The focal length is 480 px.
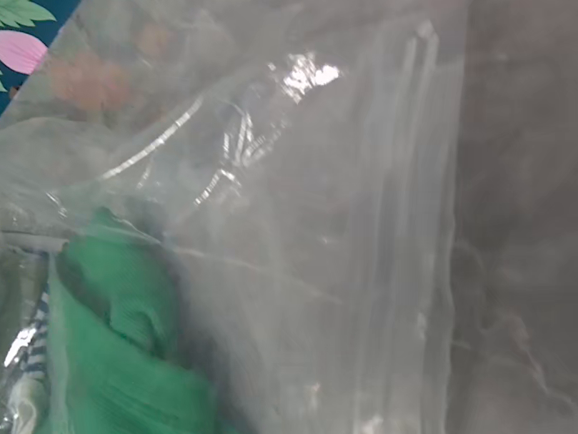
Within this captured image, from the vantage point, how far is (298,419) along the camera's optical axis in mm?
195

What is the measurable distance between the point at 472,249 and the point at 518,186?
25 mm

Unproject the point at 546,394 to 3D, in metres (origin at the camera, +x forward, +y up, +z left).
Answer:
(0.138, -0.052, -0.081)

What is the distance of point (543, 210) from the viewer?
0.154 metres

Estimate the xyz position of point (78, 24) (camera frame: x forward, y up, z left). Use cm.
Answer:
(43.8, 14.6, 17.1)

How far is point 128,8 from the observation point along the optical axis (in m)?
0.387

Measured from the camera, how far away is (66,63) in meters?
0.433

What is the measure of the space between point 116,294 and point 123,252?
30mm

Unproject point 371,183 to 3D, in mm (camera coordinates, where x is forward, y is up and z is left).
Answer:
(202, 13, -36)

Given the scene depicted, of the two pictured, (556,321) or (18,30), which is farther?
(18,30)

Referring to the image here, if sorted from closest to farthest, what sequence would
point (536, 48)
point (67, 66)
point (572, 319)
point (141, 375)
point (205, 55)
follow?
point (572, 319)
point (536, 48)
point (141, 375)
point (205, 55)
point (67, 66)

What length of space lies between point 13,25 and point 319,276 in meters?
0.393

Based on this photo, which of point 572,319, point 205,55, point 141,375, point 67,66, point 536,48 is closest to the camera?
point 572,319

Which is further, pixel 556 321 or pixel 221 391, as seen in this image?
pixel 221 391

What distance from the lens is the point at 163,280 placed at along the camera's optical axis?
0.886ft

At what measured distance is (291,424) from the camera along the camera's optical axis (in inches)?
7.77

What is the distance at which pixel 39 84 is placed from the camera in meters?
0.458

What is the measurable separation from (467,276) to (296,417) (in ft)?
0.298

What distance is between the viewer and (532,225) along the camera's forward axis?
155 mm

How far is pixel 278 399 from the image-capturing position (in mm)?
205

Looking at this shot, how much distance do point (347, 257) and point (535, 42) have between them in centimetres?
10.2

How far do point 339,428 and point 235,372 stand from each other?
6.2cm
